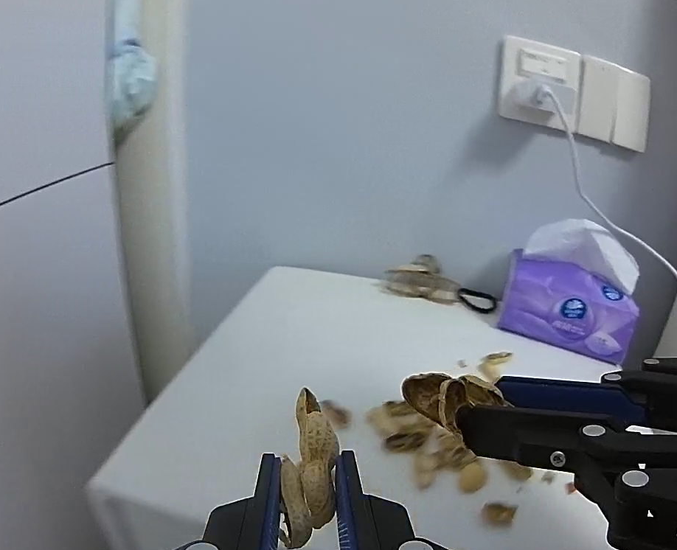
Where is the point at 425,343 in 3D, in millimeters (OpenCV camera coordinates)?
(75, 58, 385)

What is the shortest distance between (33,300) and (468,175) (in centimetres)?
43.5

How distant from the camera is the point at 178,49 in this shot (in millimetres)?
432

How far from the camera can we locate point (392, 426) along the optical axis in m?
0.276

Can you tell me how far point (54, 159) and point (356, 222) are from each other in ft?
1.034

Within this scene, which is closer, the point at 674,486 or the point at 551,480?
the point at 674,486

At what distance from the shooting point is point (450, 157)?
456 millimetres

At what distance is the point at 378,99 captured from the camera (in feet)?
1.460

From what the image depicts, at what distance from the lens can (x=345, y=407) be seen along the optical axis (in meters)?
0.298

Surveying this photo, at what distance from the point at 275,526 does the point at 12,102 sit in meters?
0.360

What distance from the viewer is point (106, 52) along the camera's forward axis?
376 millimetres

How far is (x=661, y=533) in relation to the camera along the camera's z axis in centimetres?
6.7

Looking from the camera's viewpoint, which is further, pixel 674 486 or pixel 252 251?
pixel 252 251

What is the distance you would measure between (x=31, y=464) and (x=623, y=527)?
43.5cm

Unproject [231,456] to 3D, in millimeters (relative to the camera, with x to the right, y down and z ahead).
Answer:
(-63, 106, 246)

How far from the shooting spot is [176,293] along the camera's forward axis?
522 millimetres

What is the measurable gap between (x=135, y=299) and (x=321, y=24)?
39.0 centimetres

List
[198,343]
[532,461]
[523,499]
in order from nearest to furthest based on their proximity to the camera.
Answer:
[532,461], [523,499], [198,343]

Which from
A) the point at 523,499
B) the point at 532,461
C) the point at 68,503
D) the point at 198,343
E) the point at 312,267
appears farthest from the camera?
the point at 198,343

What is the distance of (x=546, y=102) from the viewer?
40.6 cm

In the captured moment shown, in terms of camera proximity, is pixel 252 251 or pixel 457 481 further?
pixel 252 251

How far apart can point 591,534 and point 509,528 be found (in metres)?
0.056

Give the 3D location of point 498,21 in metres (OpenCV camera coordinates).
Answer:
(0.164, -0.265, 0.393)
